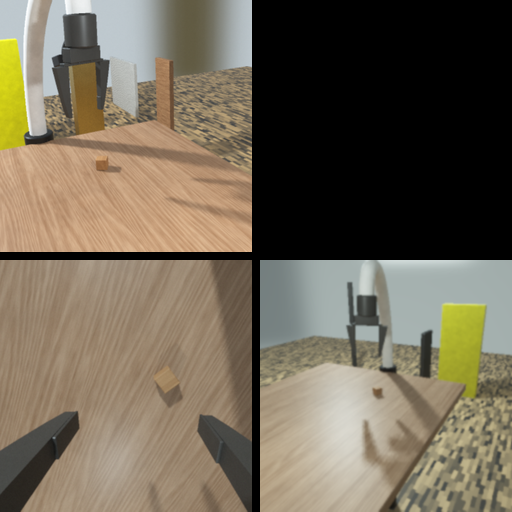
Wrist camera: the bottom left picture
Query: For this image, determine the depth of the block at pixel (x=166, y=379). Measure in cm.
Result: 23.1 centimeters
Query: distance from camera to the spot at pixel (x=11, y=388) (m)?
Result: 0.296 meters
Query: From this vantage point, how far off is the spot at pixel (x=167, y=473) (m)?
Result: 0.307 meters
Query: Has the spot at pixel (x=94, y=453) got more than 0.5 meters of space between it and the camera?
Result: no
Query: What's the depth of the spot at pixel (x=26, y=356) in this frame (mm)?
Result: 277 millimeters
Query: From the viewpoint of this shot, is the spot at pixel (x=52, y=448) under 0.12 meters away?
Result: yes
